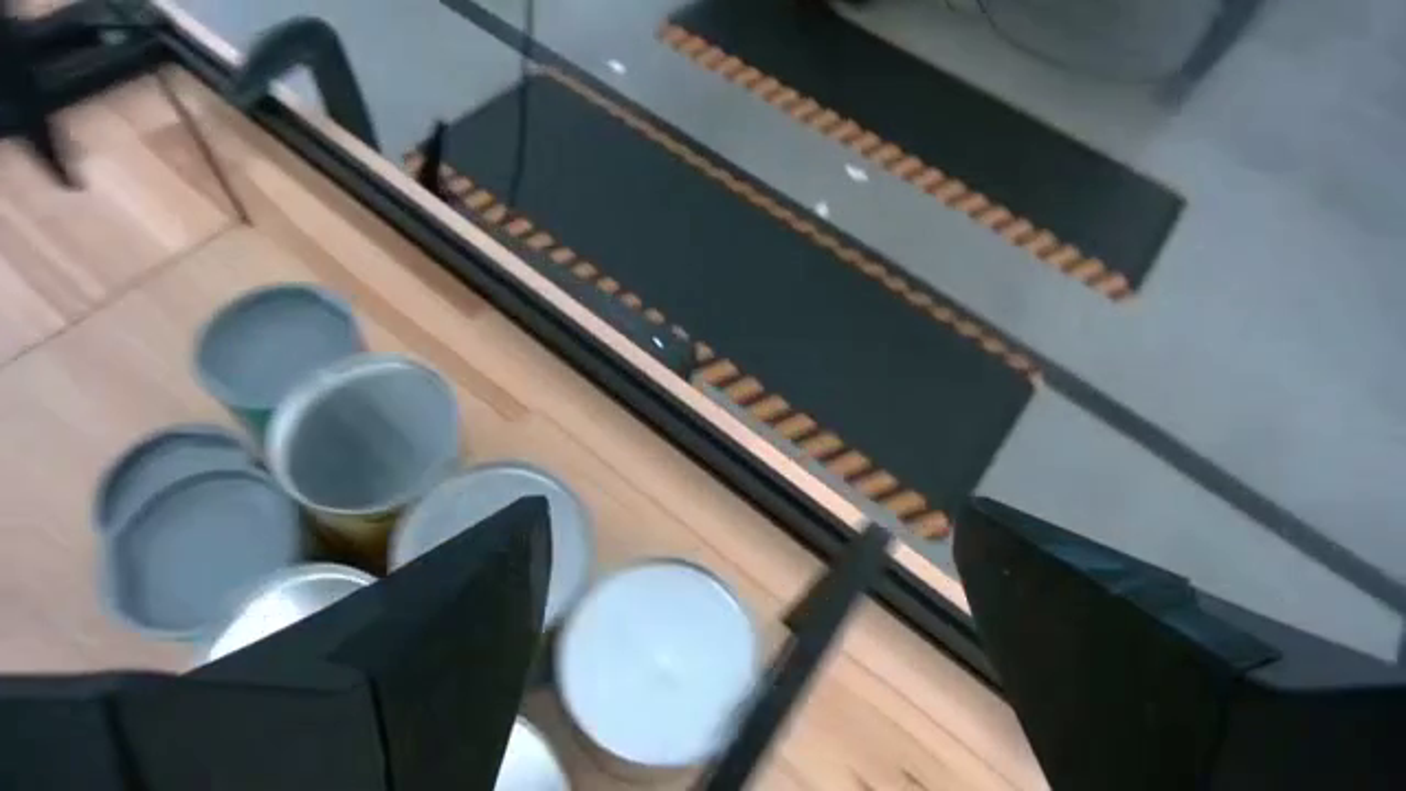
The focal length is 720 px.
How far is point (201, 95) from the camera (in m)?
0.54
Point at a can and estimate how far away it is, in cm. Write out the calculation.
Pixel: (655, 640)
Edges: (568, 712), (750, 621)
Apparent size = sqrt((750 - 568)^2 + (712 - 621)^2) = 203 px
Real size: about 7.1 cm
Depth = focal length * real size / apparent size = 720 * 7.1 / 203 = 25.2 cm
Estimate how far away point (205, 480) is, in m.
0.32
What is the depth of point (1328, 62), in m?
2.11
